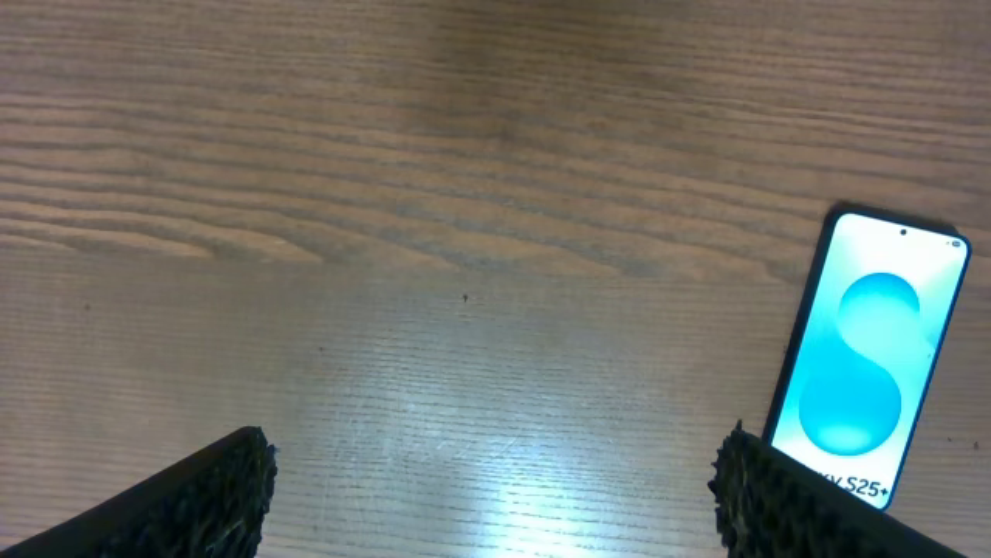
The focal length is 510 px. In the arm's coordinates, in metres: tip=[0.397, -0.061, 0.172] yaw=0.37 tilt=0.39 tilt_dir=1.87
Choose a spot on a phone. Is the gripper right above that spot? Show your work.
Phone: at (889, 262)
Where the gripper would land: (487, 320)
Gap right in the picture ~ 0.212 m
Gap up in the picture ~ 0.034 m
Picture right, in the arm's axes = (cos(yaw), sin(yaw)) = (cos(0.37), sin(0.37)) = (0.932, 0.362)
Picture up, in the arm's axes = (-sin(yaw), cos(yaw)) = (-0.362, 0.932)
Move = gap right * picture right + gap up * picture up = 0.212 * (0.932, 0.362) + 0.034 * (-0.362, 0.932) = (0.185, 0.108) m
New position = tip + move = (0.397, -0.061) + (0.185, 0.108) = (0.582, 0.047) m
Distance to move = sqrt(0.185**2 + 0.108**2) = 0.214 m
Lined up (within 0.02 m)? 0.214 >= 0.02, so no
